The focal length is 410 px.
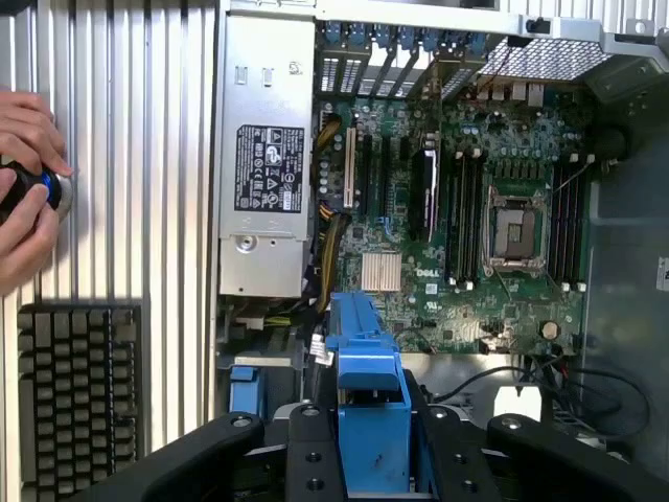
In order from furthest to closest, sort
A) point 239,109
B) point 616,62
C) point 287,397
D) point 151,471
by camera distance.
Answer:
point 616,62 → point 287,397 → point 239,109 → point 151,471

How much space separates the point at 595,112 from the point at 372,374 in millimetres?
504

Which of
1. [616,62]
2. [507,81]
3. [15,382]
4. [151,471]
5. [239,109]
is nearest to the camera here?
[151,471]

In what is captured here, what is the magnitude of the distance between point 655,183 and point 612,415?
24.8cm

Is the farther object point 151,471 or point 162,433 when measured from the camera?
point 162,433

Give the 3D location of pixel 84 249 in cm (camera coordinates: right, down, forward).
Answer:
(-28.8, -0.7, 47.1)

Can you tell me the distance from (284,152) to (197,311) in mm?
257

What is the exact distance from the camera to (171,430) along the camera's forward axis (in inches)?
19.30

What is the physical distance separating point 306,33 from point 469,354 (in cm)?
38.0

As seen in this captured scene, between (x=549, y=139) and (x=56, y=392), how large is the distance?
62.6cm

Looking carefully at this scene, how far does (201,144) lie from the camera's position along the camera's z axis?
1.560ft

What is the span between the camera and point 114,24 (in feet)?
1.510

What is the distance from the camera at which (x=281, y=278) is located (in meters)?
0.317

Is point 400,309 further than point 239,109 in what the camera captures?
Yes

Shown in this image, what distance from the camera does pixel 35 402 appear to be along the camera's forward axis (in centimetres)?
44.6

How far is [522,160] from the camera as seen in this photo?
475 millimetres

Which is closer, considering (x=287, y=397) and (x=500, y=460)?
(x=500, y=460)

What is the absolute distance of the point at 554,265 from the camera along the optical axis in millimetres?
481

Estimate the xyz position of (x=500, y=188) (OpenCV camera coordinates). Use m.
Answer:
(0.193, -0.078, 0.475)

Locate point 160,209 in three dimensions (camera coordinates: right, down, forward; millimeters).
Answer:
(-201, -53, 476)

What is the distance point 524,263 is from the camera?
479 mm

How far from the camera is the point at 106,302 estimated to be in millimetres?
475
